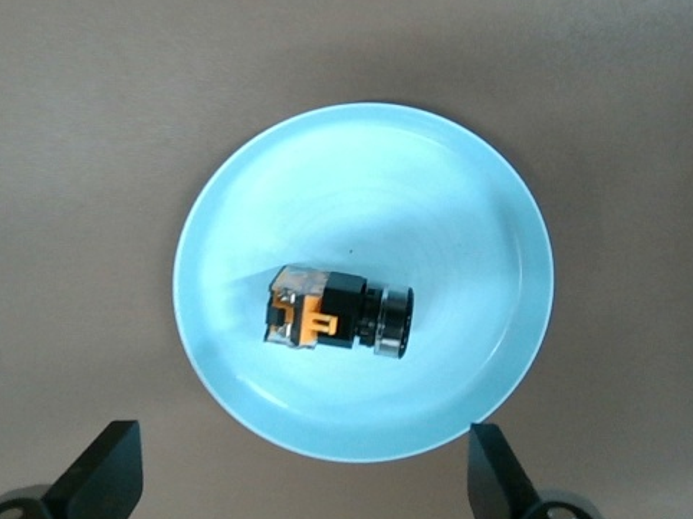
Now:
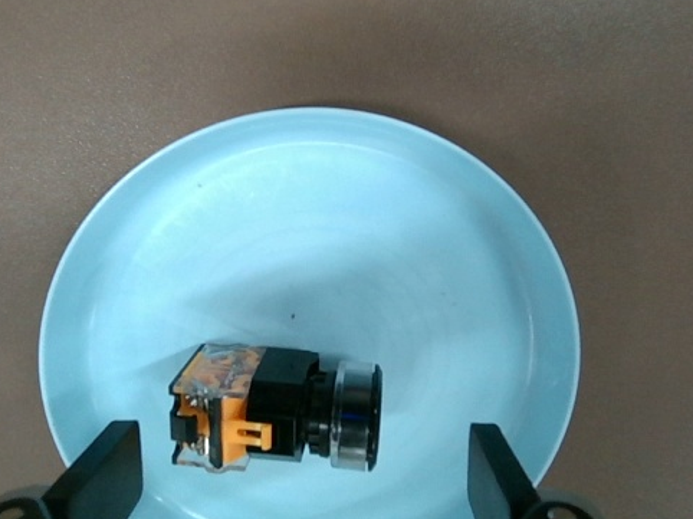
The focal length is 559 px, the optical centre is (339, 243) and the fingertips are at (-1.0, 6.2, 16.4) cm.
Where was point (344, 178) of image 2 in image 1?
[398, 155]
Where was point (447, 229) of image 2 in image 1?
[468, 199]
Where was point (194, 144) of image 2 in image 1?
[297, 123]
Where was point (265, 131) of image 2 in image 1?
[346, 117]
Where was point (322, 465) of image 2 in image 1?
[367, 352]
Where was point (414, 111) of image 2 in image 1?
[452, 111]
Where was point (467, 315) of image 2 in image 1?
[475, 262]
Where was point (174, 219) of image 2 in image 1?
[276, 174]
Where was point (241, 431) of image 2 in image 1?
[315, 320]
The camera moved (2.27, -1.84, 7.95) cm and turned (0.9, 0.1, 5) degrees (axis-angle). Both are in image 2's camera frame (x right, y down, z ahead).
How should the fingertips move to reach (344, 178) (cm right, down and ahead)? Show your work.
In image 1: (398, 155)
Lens distortion: small
Corrected for the turn = (398, 155) rotated by (-0.9, -0.1, -5) degrees = (389, 159)
Parallax in x = 389 - 344 = 45 px
Pixels from centre = 389 - 339 = 50 px
Depth = (focal length × move right - pixels from centre × move ahead) / parallax = (559 × 2.27 - 50 × 7.95) / 45 = (1268.93 - 397.5) / 45 = 871.43 / 45 = 19.4 cm
Right of the camera = (x - centre x) × depth / focal length = (344 - 339) × 19.4 / 559 = 0.2 cm
Down from the camera = (y - centre y) × depth / focal length = (178 - 243) × 19.4 / 559 = -2.3 cm
Offset = (right, down, depth) - fingertips = (0.2, -2.3, 19.4) - (-1.0, 6.2, 16.4) = (1.2, -8.5, 3.0) cm
Is that point where the fingertips would close? no
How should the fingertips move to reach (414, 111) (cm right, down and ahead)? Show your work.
In image 1: (452, 111)
Lens distortion: small
Corrected for the turn = (452, 111) rotated by (-0.9, -0.1, -5) degrees = (439, 111)
Parallax in x = 439 - 414 = 25 px
Pixels from centre = 439 - 339 = 100 px
Depth = (focal length × move right - pixels from centre × move ahead) / parallax = (559 × 2.27 - 100 × 7.95) / 25 = (1268.93 - 795) / 25 = 473.93 / 25 = 19.0 cm
Right of the camera = (x - centre x) × depth / focal length = (414 - 339) × 19.0 / 559 = 2.5 cm
Down from the camera = (y - centre y) × depth / focal length = (111 - 243) × 19.0 / 559 = -4.5 cm
Offset = (right, down, depth) - fingertips = (2.5, -4.5, 19.0) - (-1.0, 6.2, 16.4) = (3.5, -10.7, 2.6) cm
Is that point where the fingertips would close? no
